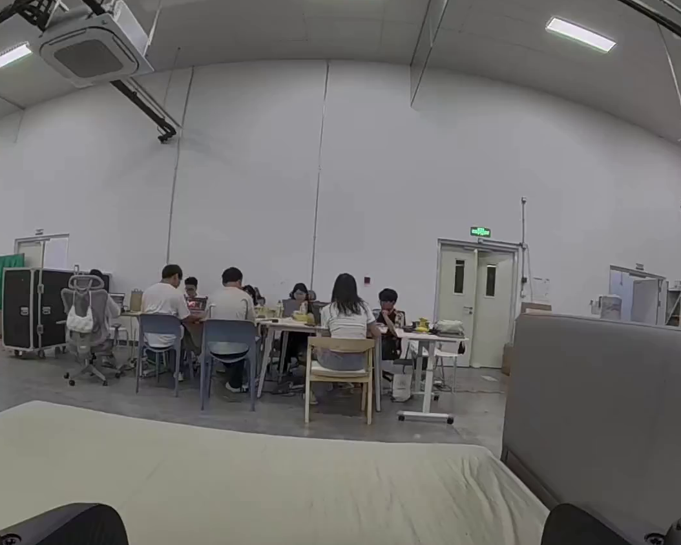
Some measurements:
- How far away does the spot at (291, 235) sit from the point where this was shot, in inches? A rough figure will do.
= 248
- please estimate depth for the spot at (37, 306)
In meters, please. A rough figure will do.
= 4.12
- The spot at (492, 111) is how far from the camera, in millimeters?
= 6449
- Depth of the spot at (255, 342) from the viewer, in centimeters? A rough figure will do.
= 320
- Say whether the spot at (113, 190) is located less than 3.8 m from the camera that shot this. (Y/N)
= N
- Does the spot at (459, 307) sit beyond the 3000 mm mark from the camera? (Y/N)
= Y
